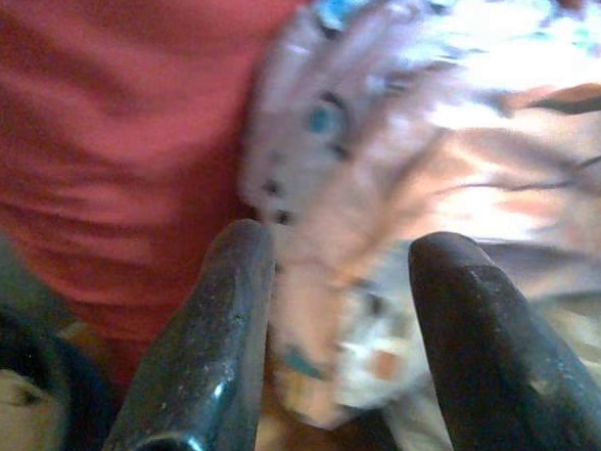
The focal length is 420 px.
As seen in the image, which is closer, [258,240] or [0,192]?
[258,240]

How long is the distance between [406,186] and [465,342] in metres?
0.234

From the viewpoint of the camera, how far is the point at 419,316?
0.099m

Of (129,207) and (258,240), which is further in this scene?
(129,207)

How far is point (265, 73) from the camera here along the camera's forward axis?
38.1cm

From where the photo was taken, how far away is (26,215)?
1.154ft

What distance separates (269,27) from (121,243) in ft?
0.853

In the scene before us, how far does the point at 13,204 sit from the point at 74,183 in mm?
47

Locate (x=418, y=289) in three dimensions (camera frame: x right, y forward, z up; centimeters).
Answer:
(2.8, 9.9, -1.6)

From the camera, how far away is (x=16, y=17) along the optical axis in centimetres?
22.1

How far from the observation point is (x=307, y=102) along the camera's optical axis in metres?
0.382

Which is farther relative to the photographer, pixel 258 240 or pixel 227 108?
pixel 227 108

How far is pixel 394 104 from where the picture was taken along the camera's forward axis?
1.100ft

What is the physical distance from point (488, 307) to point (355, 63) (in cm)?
33.9

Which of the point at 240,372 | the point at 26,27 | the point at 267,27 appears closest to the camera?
the point at 240,372

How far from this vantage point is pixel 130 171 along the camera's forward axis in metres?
0.373

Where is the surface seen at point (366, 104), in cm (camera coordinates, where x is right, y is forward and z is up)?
(5.6, 35.4, 10.3)

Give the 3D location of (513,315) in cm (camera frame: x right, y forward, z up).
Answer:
(3.4, 6.5, -1.4)

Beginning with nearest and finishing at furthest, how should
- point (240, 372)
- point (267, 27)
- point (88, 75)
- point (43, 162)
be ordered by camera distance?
point (240, 372) → point (88, 75) → point (43, 162) → point (267, 27)

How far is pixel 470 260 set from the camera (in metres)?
0.081

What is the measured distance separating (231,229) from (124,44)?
0.232 metres

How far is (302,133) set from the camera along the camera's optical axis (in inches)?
15.30
